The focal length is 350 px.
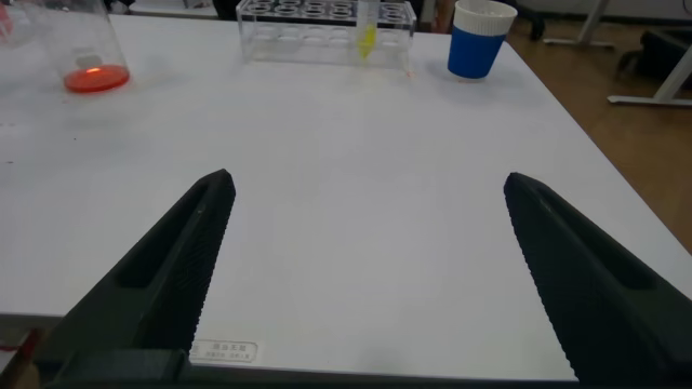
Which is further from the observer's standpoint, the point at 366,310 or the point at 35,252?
the point at 35,252

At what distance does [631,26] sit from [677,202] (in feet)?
8.602

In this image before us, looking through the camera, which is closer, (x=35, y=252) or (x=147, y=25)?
(x=35, y=252)

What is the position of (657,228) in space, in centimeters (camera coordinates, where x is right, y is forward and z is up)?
(27.2, 30.1, -2.6)

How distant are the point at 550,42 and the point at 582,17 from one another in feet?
2.889

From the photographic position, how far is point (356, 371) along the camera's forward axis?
20.3 centimetres

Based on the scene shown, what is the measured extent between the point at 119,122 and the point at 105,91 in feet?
0.278

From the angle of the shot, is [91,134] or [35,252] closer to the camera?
[35,252]

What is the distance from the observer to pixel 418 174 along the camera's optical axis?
338 mm

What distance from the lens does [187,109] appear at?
0.404 metres

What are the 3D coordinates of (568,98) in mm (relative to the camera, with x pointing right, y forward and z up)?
(1325, 2051, 586)

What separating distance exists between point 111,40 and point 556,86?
242.4 centimetres

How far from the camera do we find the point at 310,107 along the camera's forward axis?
42.2 cm

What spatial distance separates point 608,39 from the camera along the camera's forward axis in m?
2.839

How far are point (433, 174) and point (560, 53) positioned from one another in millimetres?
2894

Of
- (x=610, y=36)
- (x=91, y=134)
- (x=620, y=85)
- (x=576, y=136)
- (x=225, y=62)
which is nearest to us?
(x=91, y=134)

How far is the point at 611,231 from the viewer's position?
0.973 ft

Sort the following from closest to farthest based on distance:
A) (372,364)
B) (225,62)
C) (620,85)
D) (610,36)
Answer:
(372,364), (225,62), (620,85), (610,36)

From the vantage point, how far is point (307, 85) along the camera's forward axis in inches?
18.17

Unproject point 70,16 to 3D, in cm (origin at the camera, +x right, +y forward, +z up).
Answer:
(-28.6, 36.4, 19.1)

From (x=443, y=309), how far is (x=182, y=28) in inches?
24.05

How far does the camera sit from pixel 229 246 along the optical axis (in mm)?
264

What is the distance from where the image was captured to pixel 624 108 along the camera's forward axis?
200.7cm
